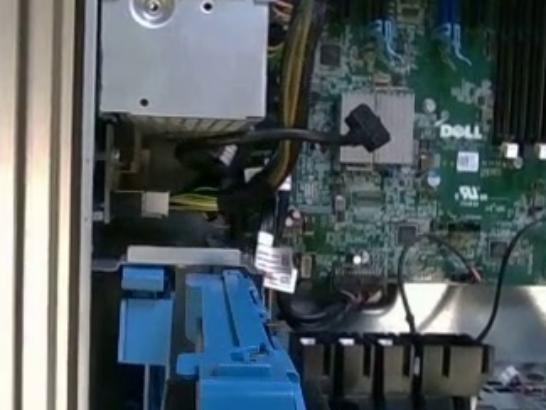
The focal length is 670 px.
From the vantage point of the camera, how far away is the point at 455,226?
16.81 inches

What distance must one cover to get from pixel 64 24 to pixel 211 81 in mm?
199

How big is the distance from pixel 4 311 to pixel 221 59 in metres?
0.249

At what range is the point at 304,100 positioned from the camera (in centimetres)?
32.6

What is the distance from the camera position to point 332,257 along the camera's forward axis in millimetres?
416

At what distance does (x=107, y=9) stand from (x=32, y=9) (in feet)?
0.618

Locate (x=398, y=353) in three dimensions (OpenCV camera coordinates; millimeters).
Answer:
(63, 75, 345)

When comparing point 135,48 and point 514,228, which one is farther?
point 514,228

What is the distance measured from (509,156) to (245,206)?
0.174 meters

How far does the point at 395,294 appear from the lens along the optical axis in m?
0.429

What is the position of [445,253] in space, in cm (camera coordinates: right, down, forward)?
(10.6, 3.1, 42.8)

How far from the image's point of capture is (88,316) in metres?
0.242

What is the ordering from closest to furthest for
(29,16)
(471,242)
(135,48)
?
(135,48), (29,16), (471,242)

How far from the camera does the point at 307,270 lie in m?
0.411

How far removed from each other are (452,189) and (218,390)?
1.089 ft

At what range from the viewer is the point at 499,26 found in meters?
0.423

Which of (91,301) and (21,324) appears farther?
(21,324)

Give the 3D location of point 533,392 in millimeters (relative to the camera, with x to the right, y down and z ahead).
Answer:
(155, 112, 414)

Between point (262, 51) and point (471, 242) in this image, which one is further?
point (471, 242)

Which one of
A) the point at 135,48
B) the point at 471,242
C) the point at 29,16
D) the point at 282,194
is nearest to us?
the point at 135,48

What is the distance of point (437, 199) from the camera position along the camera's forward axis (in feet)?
1.396

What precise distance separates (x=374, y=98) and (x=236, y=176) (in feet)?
0.311

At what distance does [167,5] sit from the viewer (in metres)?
0.247
